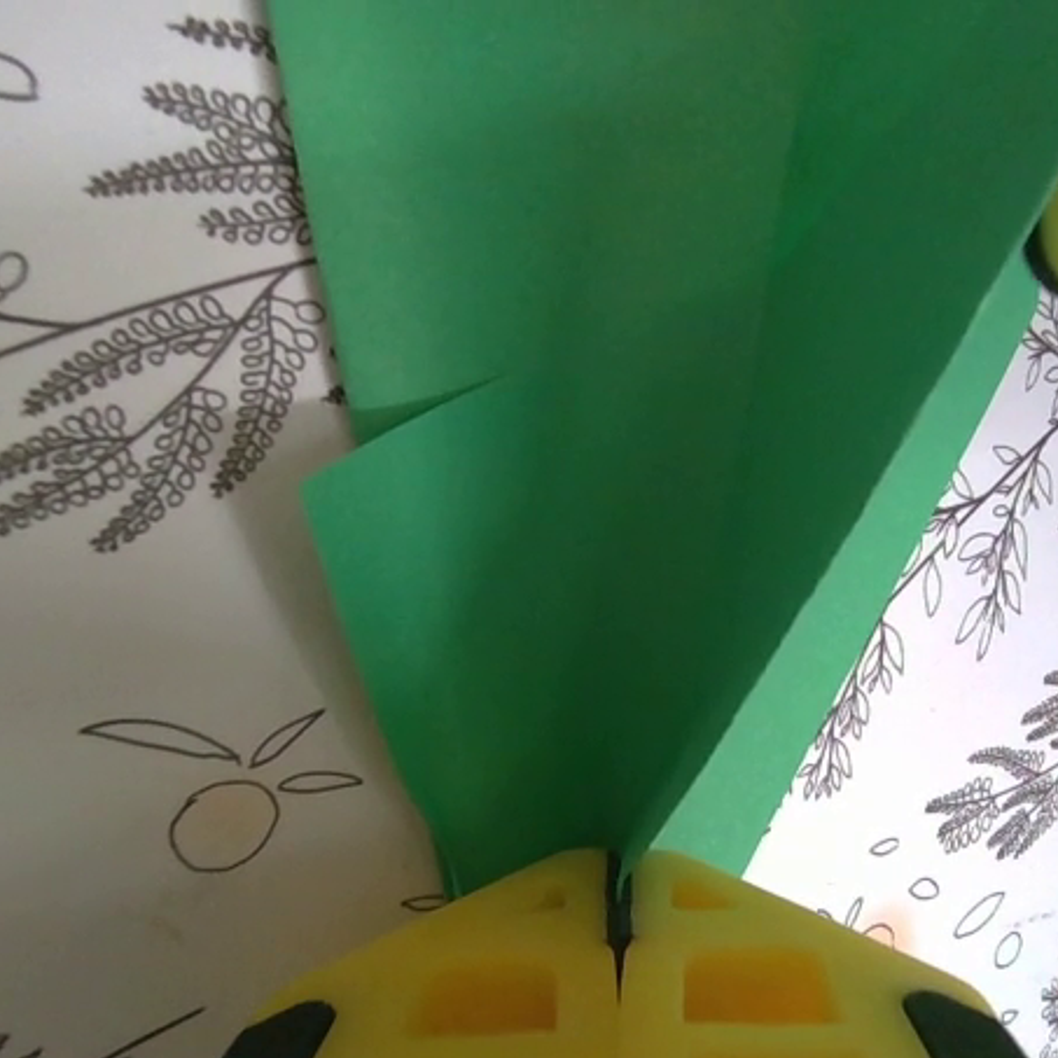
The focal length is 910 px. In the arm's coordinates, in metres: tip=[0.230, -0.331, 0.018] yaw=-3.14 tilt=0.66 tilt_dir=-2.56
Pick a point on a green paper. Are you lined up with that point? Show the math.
Green paper: at (664, 258)
Spot straight below the gripper: (599, 881)
Gap right in the picture ≈ 0.006 m
Gap up in the picture ≈ 0.064 m
Picture right, in the arm's axes = (cos(yaw), sin(yaw)) = (cos(-3.14), sin(-3.14)) = (-1.000, -0.002)
Picture up, in the arm's axes = (-sin(yaw), cos(yaw)) = (0.002, -1.000)
Move = gap right * picture right + gap up * picture up = 0.006 * (-1.000, -0.002) + 0.064 * (0.002, -1.000) = (-0.006, -0.064) m
Goal = tip + move = (0.230, -0.331) + (-0.006, -0.064) = (0.224, -0.395) m
Length of the move = sqrt((-0.006)^2 + (-0.064)^2) = 0.064 m
Lined up (within 0.02 m)? 0.064 >= 0.02, so no
